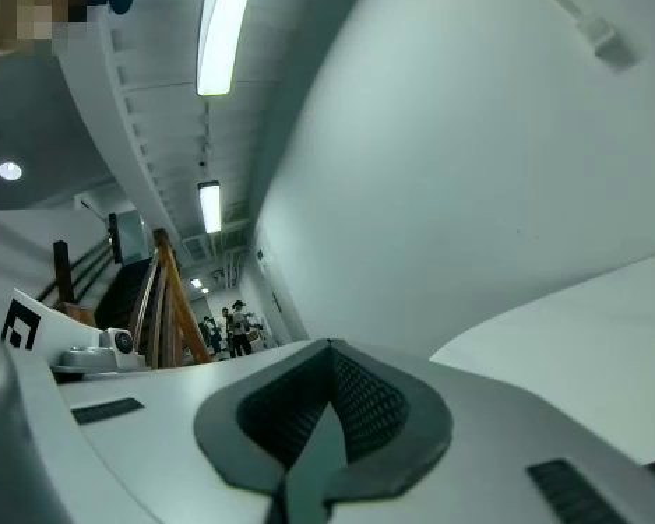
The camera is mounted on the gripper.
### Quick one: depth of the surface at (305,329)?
Its depth is about 272.3 centimetres.

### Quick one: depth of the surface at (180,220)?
Its depth is about 264.2 centimetres.

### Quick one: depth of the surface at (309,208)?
Its depth is about 157.3 centimetres.

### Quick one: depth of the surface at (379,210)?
Its depth is about 100.9 centimetres.

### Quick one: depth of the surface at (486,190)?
Its depth is about 56.7 centimetres.

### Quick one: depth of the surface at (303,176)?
Its depth is about 148.3 centimetres.

